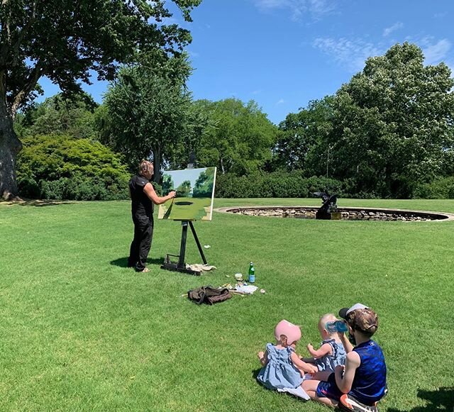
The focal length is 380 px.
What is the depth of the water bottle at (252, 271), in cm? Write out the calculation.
Edges: (251, 262), (251, 283)
Physical size ≈ 34.0 cm
Size in pixels = 283 - 262 = 21 px
Distance = focal length × physical size / size in pixels = 380 × 34.0 / 21 = 615.2 cm
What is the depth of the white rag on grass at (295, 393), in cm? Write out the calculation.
Edges: (277, 388), (310, 399)
Physical size ≈ 27.6 cm
Size in pixels = √((310 - 277)² + (399 - 388)²) = 35 px
Distance = focal length × physical size / size in pixels = 380 × 27.6 / 35 = 299.7 cm
